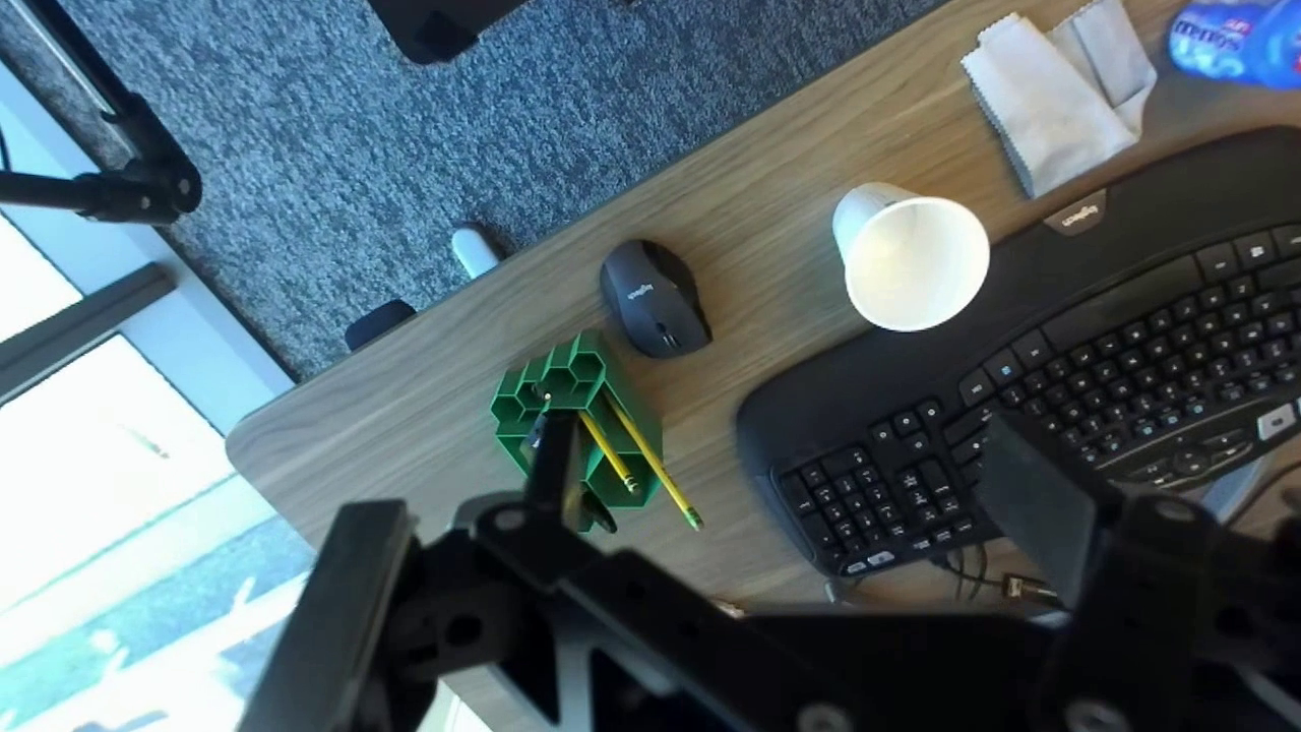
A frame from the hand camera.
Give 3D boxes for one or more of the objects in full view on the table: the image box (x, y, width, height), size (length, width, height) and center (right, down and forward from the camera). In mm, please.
white paper cup: [832, 183, 158, 148], [85, 84, 106], [169, -83, 519] mm
black computer mouse: [601, 240, 112, 119], [96, 64, 39], [5, -53, 576] mm

